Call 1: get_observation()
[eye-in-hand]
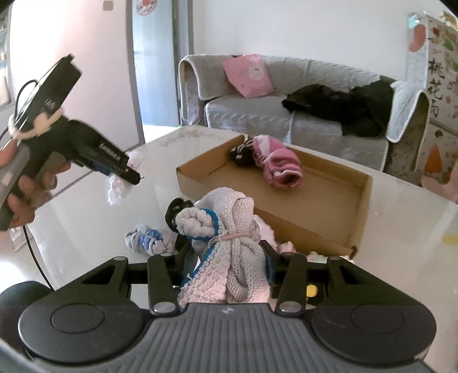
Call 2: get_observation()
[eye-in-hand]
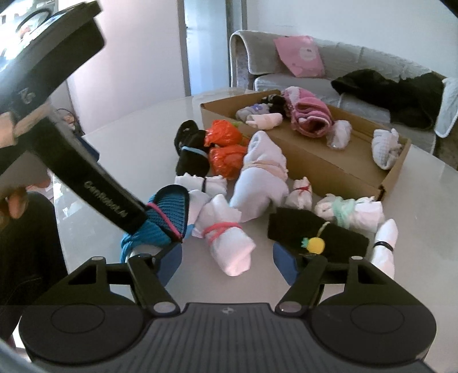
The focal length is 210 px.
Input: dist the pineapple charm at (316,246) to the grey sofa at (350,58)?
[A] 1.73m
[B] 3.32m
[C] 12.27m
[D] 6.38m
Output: A
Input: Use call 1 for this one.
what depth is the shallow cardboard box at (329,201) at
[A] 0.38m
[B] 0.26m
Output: A
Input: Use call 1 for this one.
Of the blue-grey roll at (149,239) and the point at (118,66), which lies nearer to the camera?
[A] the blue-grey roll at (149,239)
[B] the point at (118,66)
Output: A
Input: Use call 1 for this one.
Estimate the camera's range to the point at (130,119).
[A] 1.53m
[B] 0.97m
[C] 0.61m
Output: A
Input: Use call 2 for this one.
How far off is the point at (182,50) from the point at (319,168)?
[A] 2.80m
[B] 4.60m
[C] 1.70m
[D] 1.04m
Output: C
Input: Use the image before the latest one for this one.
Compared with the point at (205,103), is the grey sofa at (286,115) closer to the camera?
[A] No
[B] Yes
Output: B
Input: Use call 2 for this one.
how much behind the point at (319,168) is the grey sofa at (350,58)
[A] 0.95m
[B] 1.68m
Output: A
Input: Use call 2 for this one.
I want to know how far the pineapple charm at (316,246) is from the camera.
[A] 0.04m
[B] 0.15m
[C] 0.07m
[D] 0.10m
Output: B
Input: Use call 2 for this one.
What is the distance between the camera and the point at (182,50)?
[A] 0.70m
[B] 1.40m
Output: B
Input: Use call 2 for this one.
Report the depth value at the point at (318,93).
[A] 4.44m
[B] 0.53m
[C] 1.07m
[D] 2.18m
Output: C
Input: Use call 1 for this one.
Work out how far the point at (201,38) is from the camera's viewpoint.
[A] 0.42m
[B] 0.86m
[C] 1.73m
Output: C
